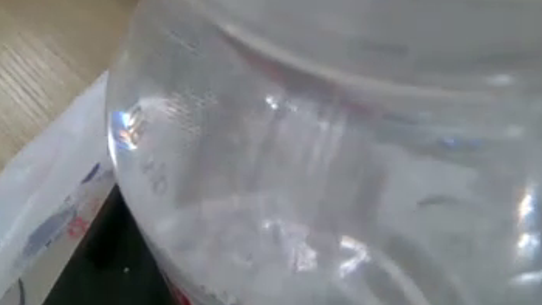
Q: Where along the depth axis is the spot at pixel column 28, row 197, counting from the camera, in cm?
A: It's about 17 cm away.
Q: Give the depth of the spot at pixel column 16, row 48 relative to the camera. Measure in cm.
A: It's 35 cm away.
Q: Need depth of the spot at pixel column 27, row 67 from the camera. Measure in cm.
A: It's about 34 cm away.
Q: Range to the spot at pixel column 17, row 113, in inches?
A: Approximately 13 in.
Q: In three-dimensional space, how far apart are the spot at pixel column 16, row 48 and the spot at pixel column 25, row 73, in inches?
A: Approximately 1 in.
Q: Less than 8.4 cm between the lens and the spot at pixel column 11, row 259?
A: no
